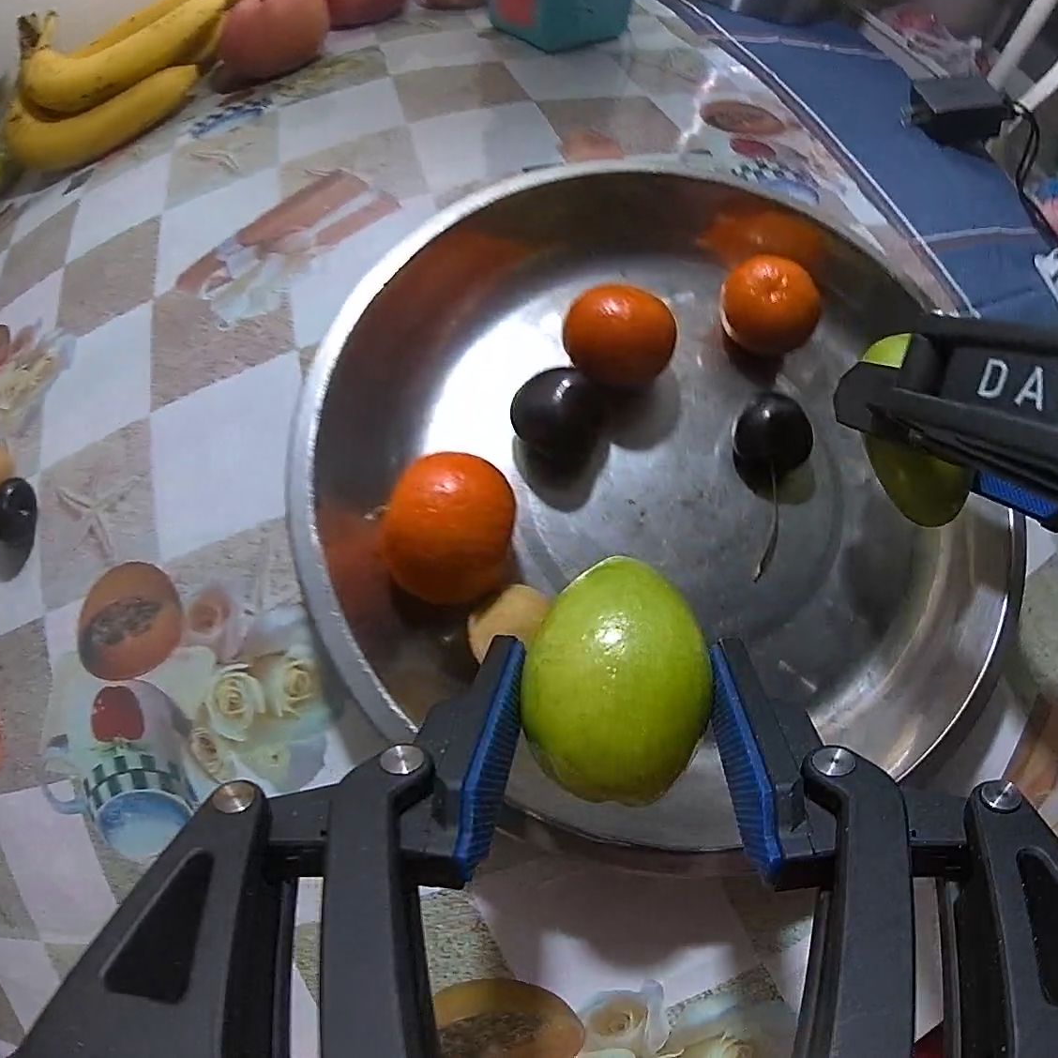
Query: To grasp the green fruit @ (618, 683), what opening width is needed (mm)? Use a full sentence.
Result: To fit around the green fruit @ (618, 683), the fingers should spread 37 mm.
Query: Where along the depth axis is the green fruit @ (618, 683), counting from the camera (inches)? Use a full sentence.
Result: The green fruit @ (618, 683) sits 3.8 in from the camera.
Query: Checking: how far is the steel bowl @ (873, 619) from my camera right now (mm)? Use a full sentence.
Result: From the viewpoint of this photo, the steel bowl @ (873, 619) is 179 mm away.
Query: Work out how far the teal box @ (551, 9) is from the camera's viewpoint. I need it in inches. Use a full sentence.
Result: From where the picture was taken, the teal box @ (551, 9) is about 9.7 in away.
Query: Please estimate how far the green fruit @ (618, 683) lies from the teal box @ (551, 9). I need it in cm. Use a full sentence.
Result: The vector from the green fruit @ (618, 683) to the teal box @ (551, 9) has a length of 35.4 cm.
